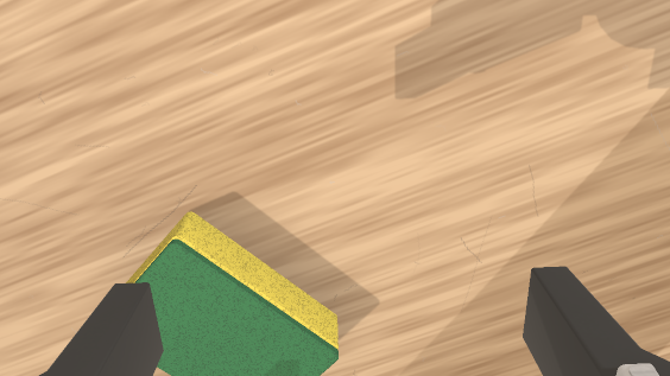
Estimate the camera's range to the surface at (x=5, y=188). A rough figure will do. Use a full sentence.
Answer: Measured from the camera, the surface at (x=5, y=188) is 27 cm away.
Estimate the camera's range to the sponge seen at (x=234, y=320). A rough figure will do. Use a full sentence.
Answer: Measured from the camera, the sponge seen at (x=234, y=320) is 26 cm away.
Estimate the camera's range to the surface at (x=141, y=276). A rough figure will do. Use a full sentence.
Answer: Measured from the camera, the surface at (x=141, y=276) is 25 cm away.
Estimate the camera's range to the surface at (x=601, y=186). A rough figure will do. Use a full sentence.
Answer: Measured from the camera, the surface at (x=601, y=186) is 27 cm away.
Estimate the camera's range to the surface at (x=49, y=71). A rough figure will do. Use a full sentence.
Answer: Measured from the camera, the surface at (x=49, y=71) is 24 cm away.
